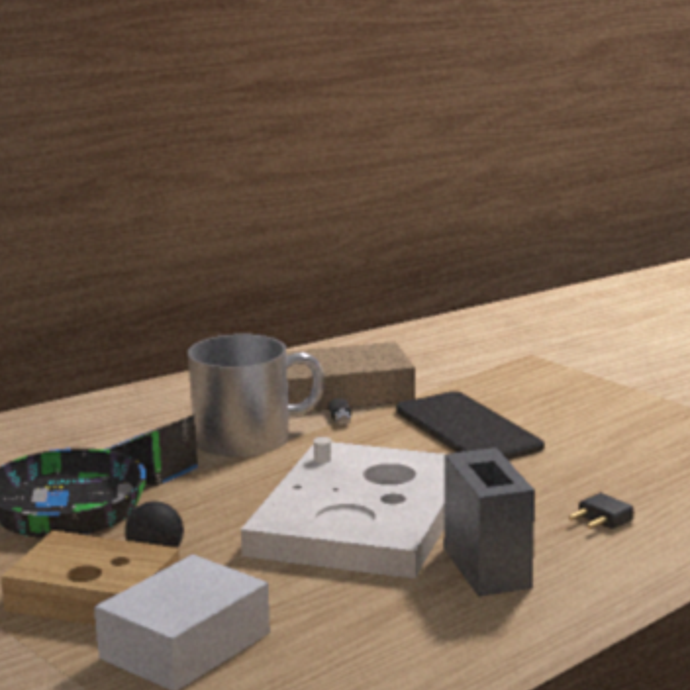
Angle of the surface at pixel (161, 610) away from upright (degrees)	90 deg
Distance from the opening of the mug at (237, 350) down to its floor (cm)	7.7 centimetres
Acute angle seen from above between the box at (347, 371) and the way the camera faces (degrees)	78 deg
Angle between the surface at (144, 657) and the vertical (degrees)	0 deg
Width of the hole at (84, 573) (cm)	2.4 centimetres
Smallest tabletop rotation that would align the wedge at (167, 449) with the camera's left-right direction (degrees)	39 deg
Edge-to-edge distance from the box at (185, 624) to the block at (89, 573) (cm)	0.6 centimetres
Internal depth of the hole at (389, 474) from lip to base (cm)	1.6 centimetres
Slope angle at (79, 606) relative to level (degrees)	90 deg
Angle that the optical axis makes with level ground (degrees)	19 deg
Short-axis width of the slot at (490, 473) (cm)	2.0 centimetres
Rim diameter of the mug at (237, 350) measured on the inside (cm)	7.8 centimetres
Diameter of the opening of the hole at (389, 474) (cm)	4.2 centimetres
